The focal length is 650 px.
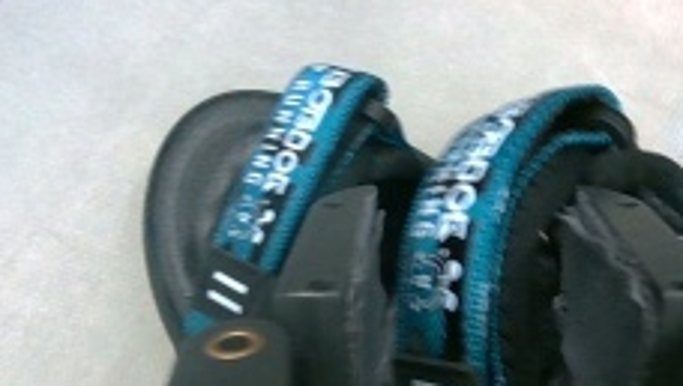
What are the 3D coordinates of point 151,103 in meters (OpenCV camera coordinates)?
(-0.055, -0.026, 0.205)

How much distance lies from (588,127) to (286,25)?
0.117 meters

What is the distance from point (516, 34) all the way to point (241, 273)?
12.4cm

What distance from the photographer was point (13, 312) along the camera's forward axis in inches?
7.41

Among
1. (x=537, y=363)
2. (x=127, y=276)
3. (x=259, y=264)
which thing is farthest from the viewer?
(x=127, y=276)

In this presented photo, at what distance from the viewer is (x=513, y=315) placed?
99 millimetres

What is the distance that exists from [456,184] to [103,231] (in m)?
0.115

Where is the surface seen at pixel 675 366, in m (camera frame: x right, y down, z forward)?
(0.041, 0.021, 0.074)

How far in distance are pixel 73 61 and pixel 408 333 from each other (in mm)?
152

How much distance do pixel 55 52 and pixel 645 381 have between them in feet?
0.640

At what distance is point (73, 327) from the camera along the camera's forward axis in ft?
0.609

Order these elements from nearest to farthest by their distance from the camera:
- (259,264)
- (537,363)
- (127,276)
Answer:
1. (537,363)
2. (259,264)
3. (127,276)

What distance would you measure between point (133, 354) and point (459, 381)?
10.6cm

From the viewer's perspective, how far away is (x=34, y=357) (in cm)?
18.4

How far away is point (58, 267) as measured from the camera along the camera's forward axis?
0.191 m

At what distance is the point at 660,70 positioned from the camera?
0.192 m

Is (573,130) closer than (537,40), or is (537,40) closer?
(573,130)

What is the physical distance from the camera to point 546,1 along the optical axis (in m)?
0.203

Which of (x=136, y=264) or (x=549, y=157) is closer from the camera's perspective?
(x=549, y=157)

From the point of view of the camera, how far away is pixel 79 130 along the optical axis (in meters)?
0.204

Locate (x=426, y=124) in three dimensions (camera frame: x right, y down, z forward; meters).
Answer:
(0.026, -0.020, 0.193)

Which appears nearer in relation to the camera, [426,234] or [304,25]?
[426,234]

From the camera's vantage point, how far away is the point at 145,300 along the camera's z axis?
18.6 cm
